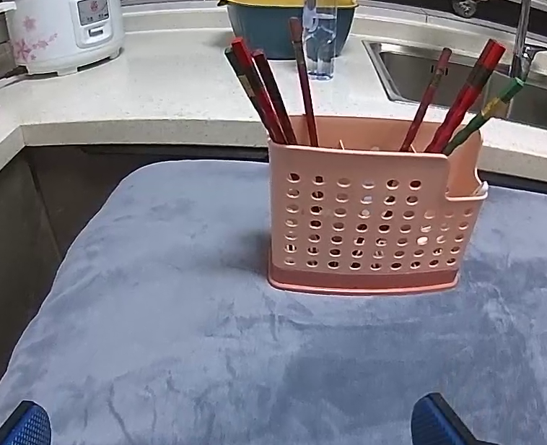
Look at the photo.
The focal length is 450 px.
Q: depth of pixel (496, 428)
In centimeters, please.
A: 27.7 cm
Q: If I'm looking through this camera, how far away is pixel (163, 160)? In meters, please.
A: 0.627 m
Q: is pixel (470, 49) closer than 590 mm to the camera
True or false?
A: false
